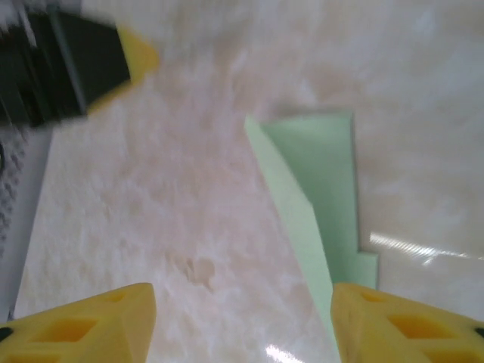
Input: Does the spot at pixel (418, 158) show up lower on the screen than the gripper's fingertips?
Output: No.
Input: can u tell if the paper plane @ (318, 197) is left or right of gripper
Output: Right for the paper plane @ (318, 197).
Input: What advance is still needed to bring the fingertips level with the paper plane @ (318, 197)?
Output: Still 121mm.
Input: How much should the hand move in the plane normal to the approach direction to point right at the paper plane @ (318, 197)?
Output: The gripper should go 55mm to the right and 29mm down.
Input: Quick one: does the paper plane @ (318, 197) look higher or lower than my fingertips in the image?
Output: The paper plane @ (318, 197) is higher in the image.
